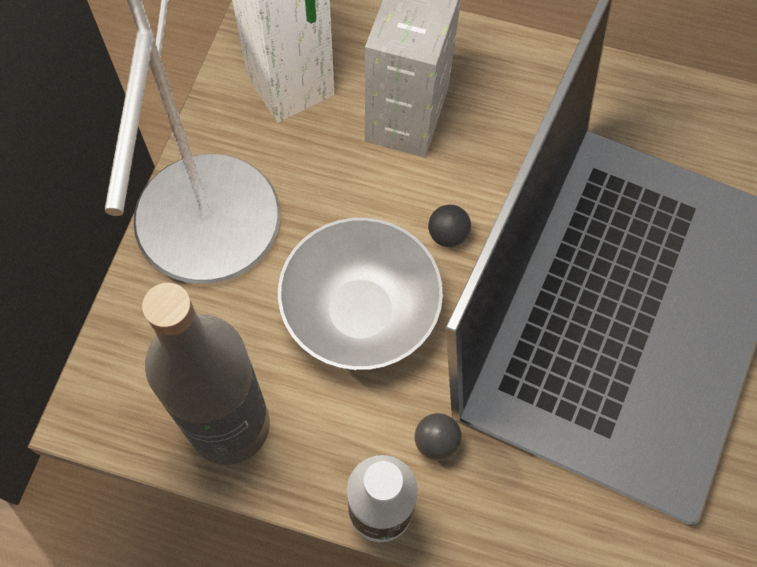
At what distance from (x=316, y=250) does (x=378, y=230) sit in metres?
0.063

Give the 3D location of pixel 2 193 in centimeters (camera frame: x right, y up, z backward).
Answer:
(-48.5, 11.6, -121.1)

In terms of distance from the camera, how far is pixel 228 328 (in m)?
0.699

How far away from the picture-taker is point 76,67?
1.312 m

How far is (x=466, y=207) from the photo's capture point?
966 millimetres

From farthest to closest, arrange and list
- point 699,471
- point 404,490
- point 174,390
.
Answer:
point 699,471 → point 404,490 → point 174,390

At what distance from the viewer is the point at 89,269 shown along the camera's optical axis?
5.071ft

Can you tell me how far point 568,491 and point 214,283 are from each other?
1.275 feet

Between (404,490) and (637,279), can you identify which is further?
(637,279)

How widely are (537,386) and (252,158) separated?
0.377 meters

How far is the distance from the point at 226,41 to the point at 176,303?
1.739ft

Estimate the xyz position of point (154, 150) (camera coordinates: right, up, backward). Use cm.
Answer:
(-42.8, 25.4, -179.2)

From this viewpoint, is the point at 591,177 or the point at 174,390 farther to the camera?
the point at 591,177

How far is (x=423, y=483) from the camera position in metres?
0.854

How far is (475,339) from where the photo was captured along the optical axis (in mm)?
772

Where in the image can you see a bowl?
[359,294]

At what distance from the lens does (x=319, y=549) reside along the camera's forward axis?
4.945 feet

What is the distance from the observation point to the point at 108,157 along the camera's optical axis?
4.912 ft

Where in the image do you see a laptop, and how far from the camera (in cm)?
(609,309), 90.9 cm
